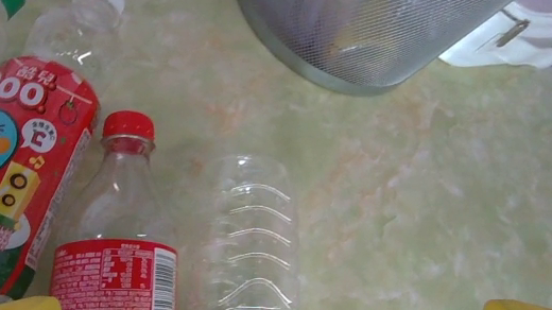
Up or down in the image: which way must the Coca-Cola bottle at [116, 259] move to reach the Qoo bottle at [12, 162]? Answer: up
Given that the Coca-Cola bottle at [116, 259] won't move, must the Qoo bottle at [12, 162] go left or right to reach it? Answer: right
